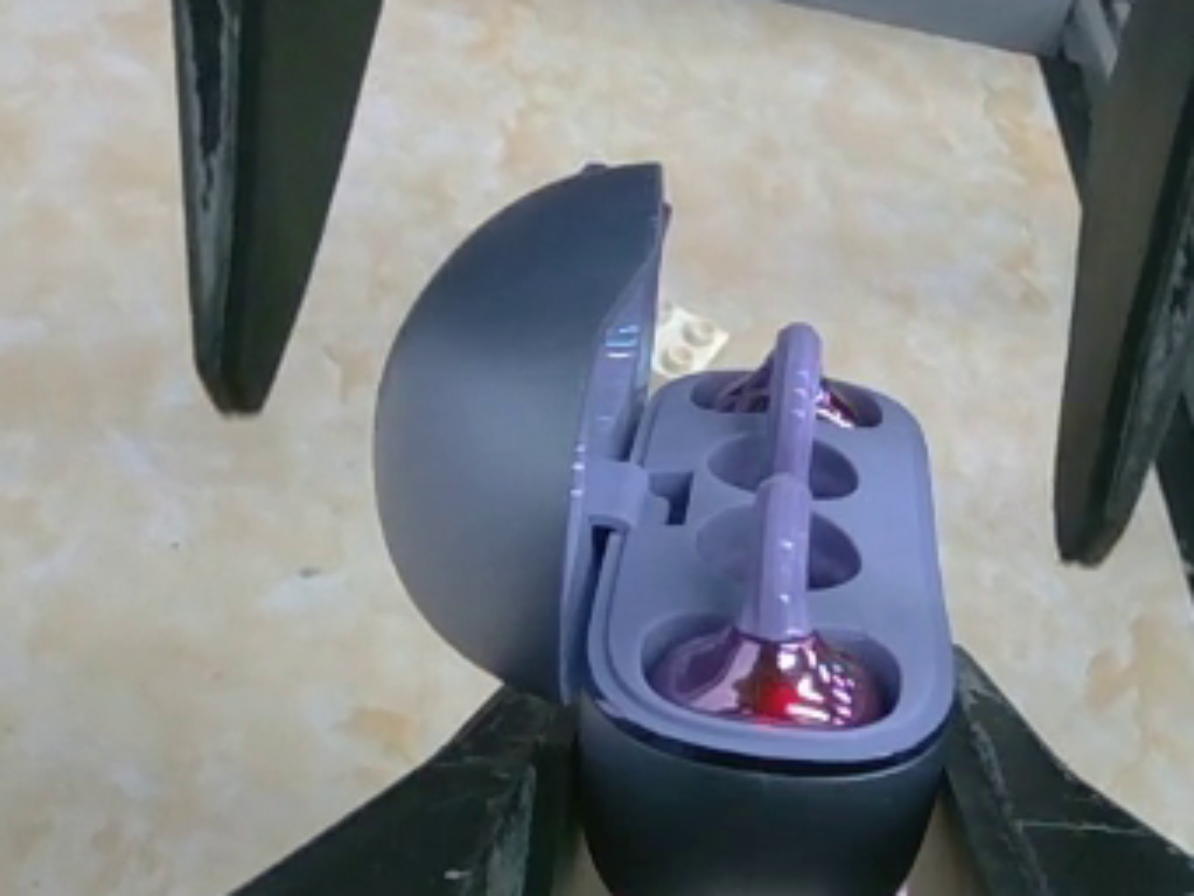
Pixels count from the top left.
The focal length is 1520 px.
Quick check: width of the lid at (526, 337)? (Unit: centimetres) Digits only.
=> 2.1
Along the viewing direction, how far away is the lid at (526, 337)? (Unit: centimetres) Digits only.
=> 12.2
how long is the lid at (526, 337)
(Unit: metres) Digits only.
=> 0.042
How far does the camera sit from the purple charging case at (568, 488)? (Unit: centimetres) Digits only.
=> 11.6
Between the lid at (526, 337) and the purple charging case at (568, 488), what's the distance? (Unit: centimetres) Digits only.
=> 1.4
